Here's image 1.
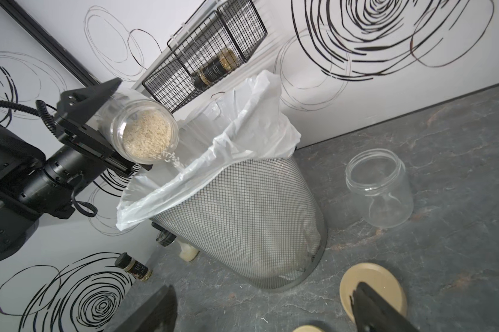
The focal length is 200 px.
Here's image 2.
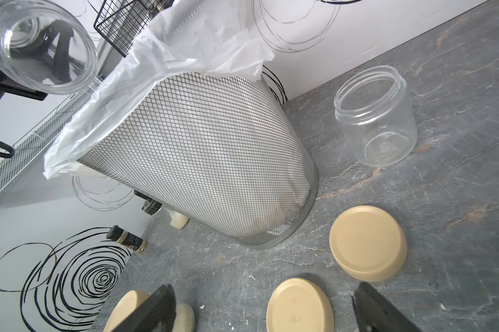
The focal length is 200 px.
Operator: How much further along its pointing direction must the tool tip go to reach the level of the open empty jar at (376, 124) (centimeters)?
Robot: 17.8 cm
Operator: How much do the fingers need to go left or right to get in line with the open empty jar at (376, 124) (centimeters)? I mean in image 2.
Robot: 12.9 cm right
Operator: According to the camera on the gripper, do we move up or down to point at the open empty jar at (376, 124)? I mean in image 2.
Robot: Up
